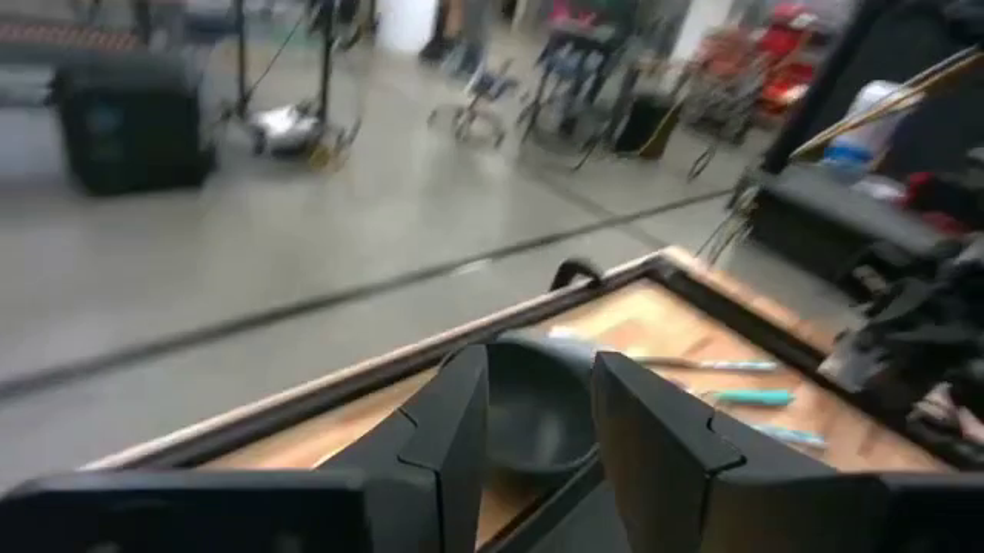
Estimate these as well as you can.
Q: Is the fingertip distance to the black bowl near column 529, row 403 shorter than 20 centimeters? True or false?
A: False.
